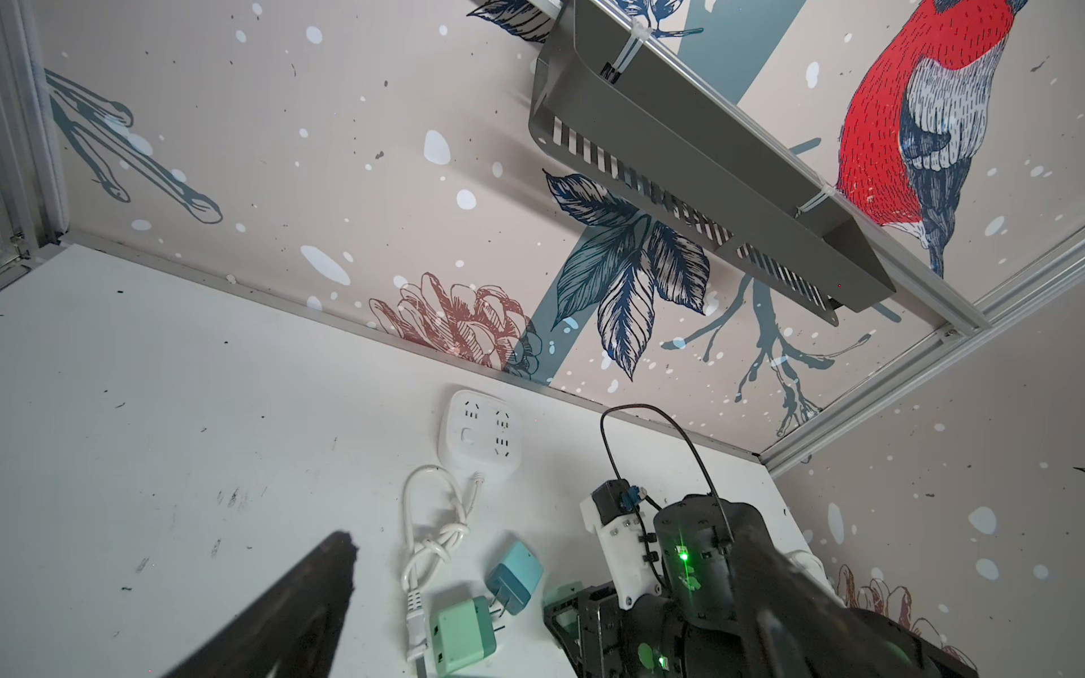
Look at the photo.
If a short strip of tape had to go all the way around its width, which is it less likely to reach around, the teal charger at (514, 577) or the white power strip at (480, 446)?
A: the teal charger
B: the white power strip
B: the white power strip

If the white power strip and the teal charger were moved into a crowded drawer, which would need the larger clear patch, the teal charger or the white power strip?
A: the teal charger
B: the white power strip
B: the white power strip

